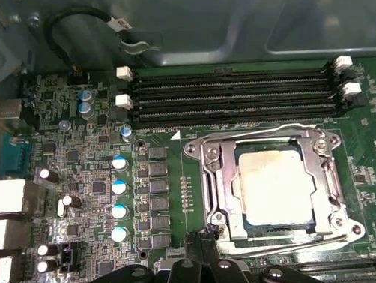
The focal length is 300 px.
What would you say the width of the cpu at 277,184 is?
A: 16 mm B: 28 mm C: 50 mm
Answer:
C
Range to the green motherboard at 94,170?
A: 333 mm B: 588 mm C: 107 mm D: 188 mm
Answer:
D
